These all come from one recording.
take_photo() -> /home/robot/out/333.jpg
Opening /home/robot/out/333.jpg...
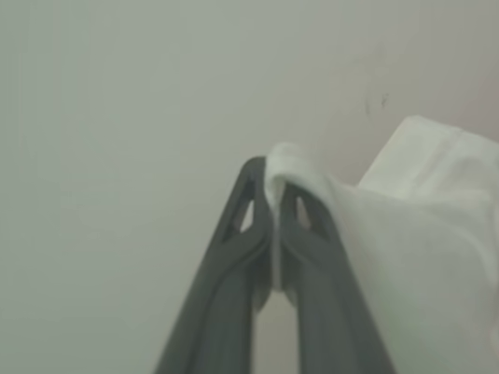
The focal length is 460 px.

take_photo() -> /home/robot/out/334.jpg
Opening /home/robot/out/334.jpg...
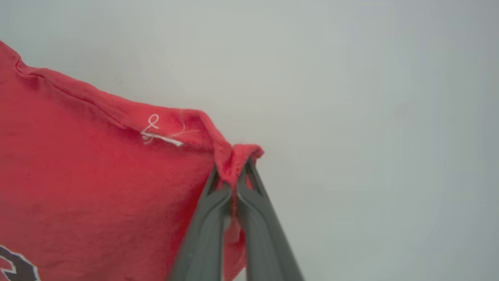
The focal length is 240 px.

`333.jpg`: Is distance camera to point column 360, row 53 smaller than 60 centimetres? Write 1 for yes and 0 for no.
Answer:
1
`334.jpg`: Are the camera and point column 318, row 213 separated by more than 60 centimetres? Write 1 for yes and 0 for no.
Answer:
0
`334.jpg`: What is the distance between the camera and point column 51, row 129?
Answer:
approximately 16.3 centimetres
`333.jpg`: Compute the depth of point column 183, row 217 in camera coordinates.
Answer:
approximately 30.6 centimetres
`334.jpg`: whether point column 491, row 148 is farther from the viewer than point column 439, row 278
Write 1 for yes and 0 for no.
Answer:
0
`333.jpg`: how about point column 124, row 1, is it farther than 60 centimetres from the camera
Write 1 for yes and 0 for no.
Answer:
0
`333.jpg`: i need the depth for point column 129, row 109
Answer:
approximately 28.2 centimetres
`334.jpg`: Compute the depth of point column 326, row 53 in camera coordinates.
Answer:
approximately 33.1 centimetres
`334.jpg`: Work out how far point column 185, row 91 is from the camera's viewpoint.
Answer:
approximately 38.9 centimetres
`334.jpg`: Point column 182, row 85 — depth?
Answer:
approximately 38.6 centimetres
